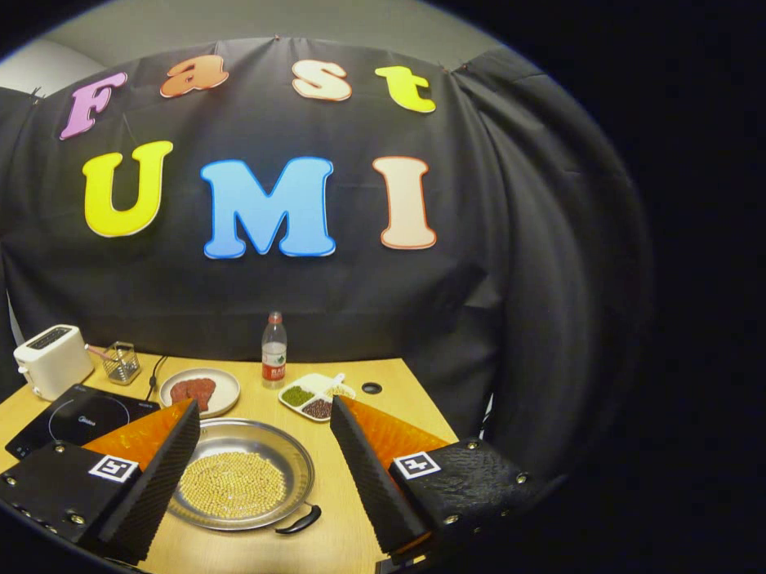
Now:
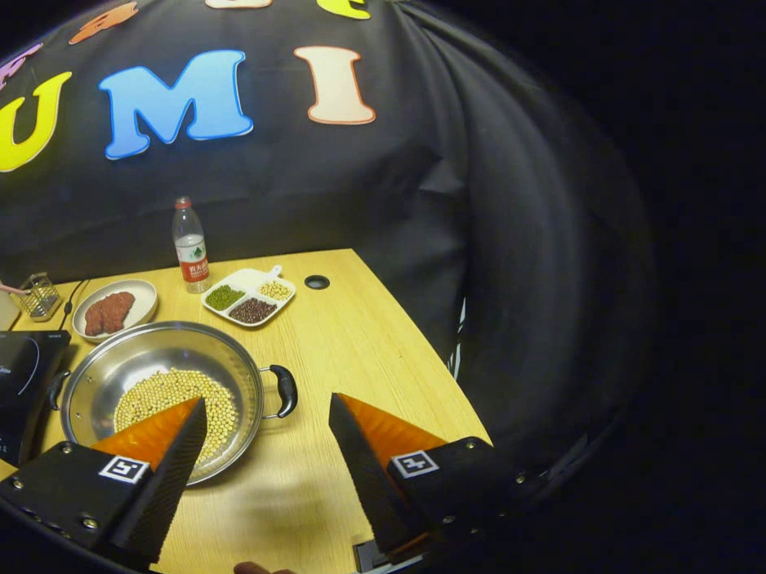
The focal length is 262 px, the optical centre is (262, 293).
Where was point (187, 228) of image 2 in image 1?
[275, 337]
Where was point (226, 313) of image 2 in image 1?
[299, 409]
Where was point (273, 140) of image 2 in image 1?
[350, 262]
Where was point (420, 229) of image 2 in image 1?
[460, 340]
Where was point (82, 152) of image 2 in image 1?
[181, 238]
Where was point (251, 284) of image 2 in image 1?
[319, 387]
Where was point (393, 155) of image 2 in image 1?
[446, 276]
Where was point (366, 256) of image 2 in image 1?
[413, 365]
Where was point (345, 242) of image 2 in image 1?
[397, 353]
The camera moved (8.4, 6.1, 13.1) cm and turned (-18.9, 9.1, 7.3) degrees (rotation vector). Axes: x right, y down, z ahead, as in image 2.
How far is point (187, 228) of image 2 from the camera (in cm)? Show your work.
In image 1: (275, 337)
Lens distortion: too large to triangulate
Depth ≈ 48.5 cm
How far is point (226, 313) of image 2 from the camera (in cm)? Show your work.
In image 1: (299, 409)
Lens distortion: too large to triangulate
Depth ≈ 48.0 cm
